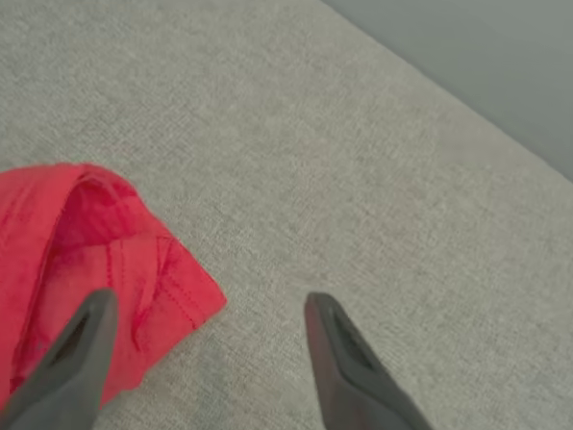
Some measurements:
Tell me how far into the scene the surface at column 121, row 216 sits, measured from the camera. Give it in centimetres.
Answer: 17.2 cm.
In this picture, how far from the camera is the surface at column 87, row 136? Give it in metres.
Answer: Its depth is about 0.201 m.
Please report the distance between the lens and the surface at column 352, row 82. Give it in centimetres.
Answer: Depth: 26.8 cm.
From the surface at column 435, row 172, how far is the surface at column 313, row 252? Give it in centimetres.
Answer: Approximately 8.5 cm.
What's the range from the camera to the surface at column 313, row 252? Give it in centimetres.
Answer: Its depth is about 21.8 cm.
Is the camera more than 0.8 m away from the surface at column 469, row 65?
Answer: No
